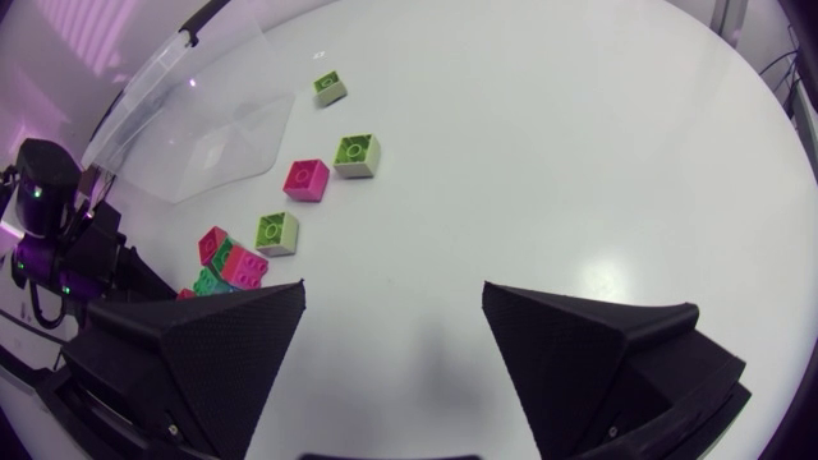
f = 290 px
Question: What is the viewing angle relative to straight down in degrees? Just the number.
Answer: 28

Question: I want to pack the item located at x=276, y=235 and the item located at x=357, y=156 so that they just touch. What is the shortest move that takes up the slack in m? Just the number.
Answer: 0.053

